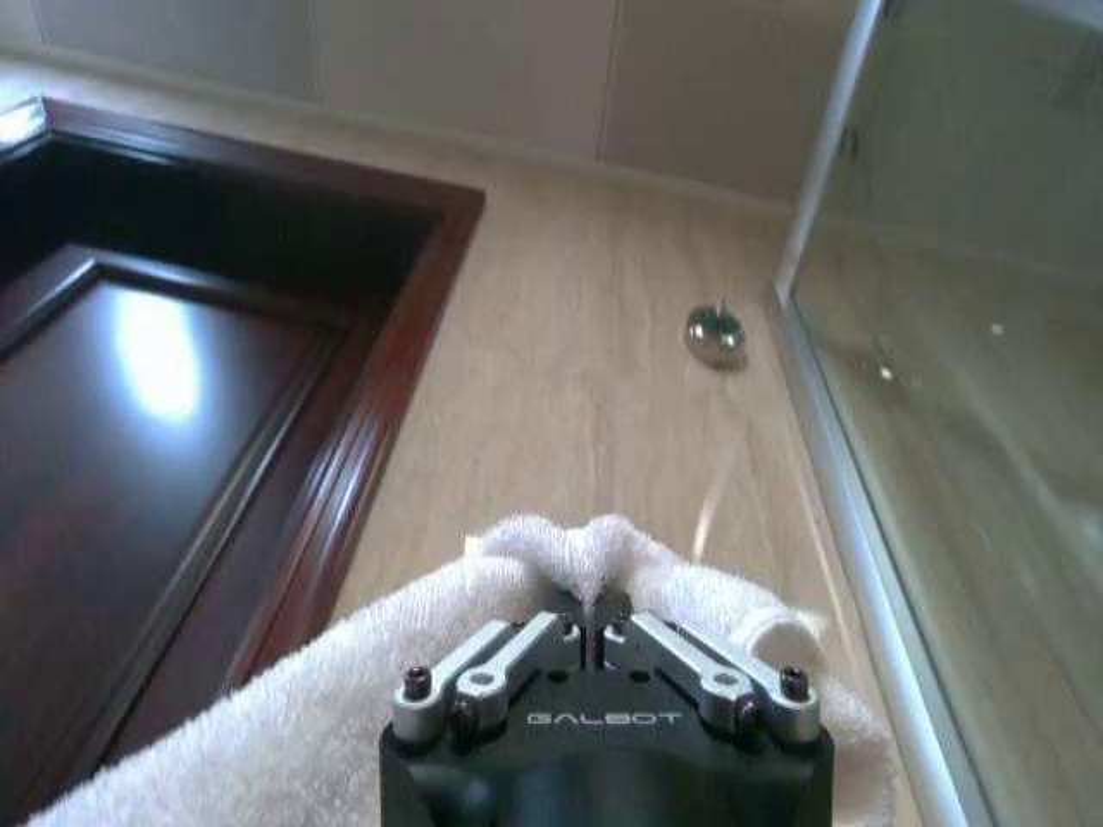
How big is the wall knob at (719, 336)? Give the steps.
Actual size: about 8.1 cm
Edge pixels: (685, 336), (743, 336)
Size in pixels = 743 - 685 = 58 px
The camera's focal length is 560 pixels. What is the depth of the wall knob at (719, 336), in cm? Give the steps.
Depth = focal length * actual size / size in pixels = 560 * 8.1 / 58 = 78.2 cm
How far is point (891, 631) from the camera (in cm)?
45.4
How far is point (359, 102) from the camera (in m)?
1.07
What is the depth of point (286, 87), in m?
1.07
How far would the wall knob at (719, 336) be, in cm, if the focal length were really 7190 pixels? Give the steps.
Depth = focal length * actual size / size in pixels = 7190 * 8.1 / 58 = 1004.1 cm
